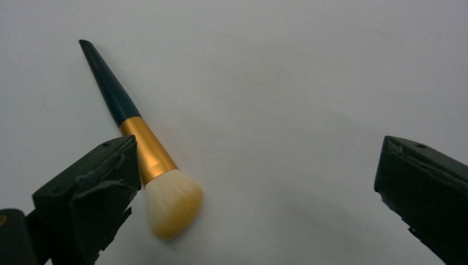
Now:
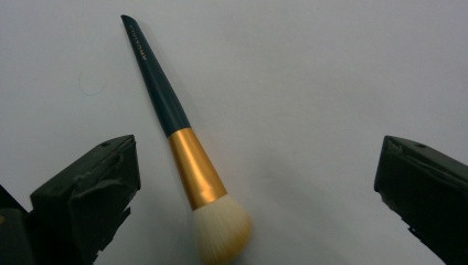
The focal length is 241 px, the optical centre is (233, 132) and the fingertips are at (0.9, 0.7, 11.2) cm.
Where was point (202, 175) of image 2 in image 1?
[150, 152]
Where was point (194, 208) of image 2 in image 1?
[145, 183]
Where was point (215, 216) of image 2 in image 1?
[163, 186]
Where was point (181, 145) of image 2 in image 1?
[130, 130]
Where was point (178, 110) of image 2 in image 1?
[127, 104]
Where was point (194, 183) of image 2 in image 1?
[143, 161]
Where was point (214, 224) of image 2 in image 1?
[161, 193]
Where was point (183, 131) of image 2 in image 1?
[132, 119]
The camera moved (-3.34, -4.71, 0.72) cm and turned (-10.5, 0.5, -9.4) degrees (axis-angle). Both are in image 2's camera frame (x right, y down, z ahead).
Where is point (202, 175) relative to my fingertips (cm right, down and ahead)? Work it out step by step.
Same point in image 1: (150, 152)
Lens distortion: small
With the camera's turn undone = (150, 152) rotated by (10.5, -0.5, 9.4) degrees = (149, 94)
Shift in y = 94 - 175 = -81 px
Pixels from centre = 94 - 132 = -38 px
Depth = (focal length * move down - pixels from centre * move ahead) / shift = (241 * (-4.71) - (-38) * 0.72) / (-81) = (-1135.11 - (-27.36)) / (-81) = -1107.75 / (-81) = 13.7 cm
Right of the camera = (x - centre x) * depth / focal length = (202 - 233) * 13.7 / 241 = -1.8 cm
Down from the camera = (y - centre y) * depth / focal length = (175 - 132) * 13.7 / 241 = 2.4 cm
From the fingertips = (right, down, depth) - fingertips = (-1.8, 2.4, 13.7) - (0.9, 0.7, 11.2) = (-2.7, 1.7, 2.5) cm
Between the fingers? no
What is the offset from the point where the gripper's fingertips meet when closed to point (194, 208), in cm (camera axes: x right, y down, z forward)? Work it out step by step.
Same point in image 1: (145, 183)
Lens distortion: small
With the camera's turn undone = (145, 183) rotated by (10.5, -0.5, 9.4) degrees = (141, 123)
Shift in y = 123 - 208 = -85 px
Pixels from centre = 123 - 132 = -9 px
Depth = (focal length * move down - pixels from centre * move ahead) / shift = (241 * (-4.71) - (-9) * 0.72) / (-85) = (-1135.11 - (-6.48)) / (-85) = -1128.63 / (-85) = 13.3 cm
Right of the camera = (x - centre x) * depth / focal length = (194 - 233) * 13.3 / 241 = -2.2 cm
Down from the camera = (y - centre y) * depth / focal length = (208 - 132) * 13.3 / 241 = 4.2 cm
From the fingertips = (right, down, depth) - fingertips = (-2.2, 4.2, 13.3) - (0.9, 0.7, 11.2) = (-3.1, 3.5, 2.1) cm
Between the fingers? no
